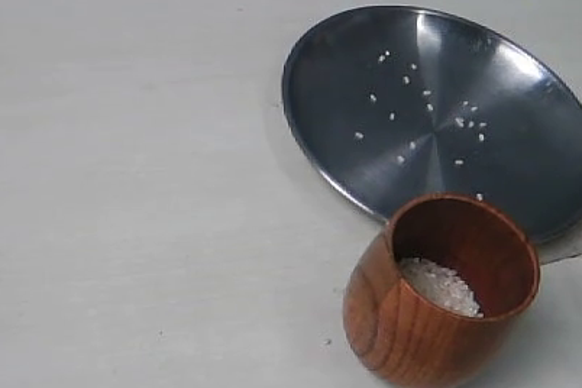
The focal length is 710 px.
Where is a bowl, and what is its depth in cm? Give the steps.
Position in the image: (426, 348)
Edge pixels: (378, 376), (495, 208)
Size in pixels = √((495 - 378)² + (376 - 208)²) = 205 px
True size ≈ 9.1 cm
Depth = focal length × true size / size in pixels = 710 × 9.1 / 205 = 31.5 cm
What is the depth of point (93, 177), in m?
0.388
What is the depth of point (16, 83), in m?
0.416
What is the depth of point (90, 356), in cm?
33.1
